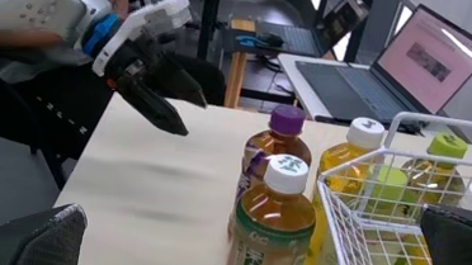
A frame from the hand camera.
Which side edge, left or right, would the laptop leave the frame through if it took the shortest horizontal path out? right
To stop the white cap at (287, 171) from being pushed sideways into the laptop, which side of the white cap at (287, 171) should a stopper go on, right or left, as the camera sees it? right
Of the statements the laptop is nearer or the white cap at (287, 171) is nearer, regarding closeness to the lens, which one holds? the white cap is nearer
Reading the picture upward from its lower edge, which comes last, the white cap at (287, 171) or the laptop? the laptop
